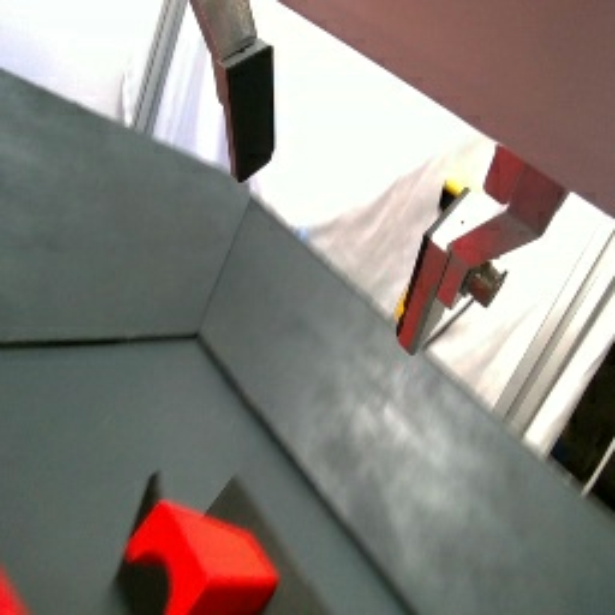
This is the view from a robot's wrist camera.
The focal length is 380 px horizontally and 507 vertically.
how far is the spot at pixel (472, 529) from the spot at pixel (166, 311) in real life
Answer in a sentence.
The distance is about 41.4 cm.
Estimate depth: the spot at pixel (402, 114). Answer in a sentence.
The camera is 60.3 cm from the spot at pixel (402, 114).
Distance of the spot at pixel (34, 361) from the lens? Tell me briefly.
36.0 cm from the camera.
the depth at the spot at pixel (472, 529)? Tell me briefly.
Approximately 40.1 cm.
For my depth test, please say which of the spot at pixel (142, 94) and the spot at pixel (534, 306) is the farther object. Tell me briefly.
the spot at pixel (142, 94)
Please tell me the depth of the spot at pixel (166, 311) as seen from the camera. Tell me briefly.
49.9 cm.
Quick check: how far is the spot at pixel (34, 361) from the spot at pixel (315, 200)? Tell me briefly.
Somewhere around 46.1 cm.
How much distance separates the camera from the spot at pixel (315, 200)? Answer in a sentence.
I'd say 67.3 cm.
